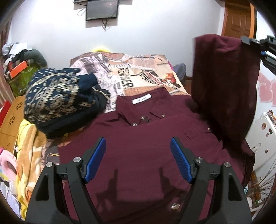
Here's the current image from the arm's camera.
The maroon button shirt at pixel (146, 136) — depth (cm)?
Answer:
25.5 centimeters
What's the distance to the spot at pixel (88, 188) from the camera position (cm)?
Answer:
14.8 centimeters
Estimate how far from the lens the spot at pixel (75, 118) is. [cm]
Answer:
27.9 centimeters
